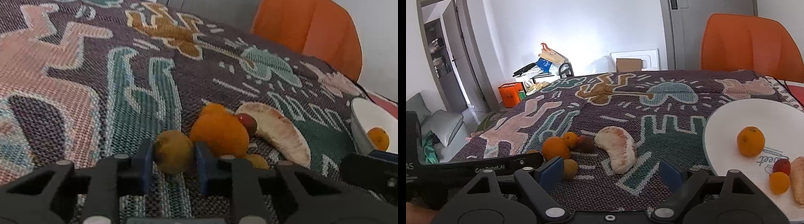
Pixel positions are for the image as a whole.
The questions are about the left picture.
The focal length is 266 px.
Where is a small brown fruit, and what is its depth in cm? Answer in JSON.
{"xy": [173, 153], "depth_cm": 13.5}
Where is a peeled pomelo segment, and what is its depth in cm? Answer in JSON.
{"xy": [277, 132], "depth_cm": 23.3}
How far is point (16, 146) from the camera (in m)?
0.140
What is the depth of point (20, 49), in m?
0.223
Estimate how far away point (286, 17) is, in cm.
74.3
